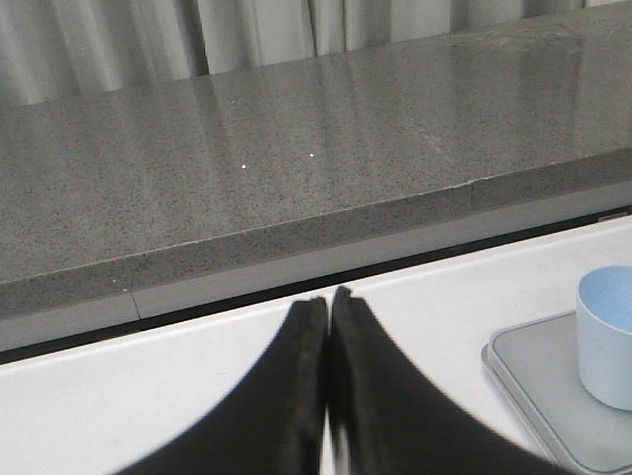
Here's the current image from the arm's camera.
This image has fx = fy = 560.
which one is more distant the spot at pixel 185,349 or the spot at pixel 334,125 the spot at pixel 334,125
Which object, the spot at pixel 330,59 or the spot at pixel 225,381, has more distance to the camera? the spot at pixel 330,59
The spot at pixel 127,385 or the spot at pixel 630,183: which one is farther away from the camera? the spot at pixel 630,183
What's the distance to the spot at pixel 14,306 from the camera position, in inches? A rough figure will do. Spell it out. twenty-two inches
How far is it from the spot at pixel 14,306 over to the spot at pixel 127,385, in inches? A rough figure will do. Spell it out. five inches
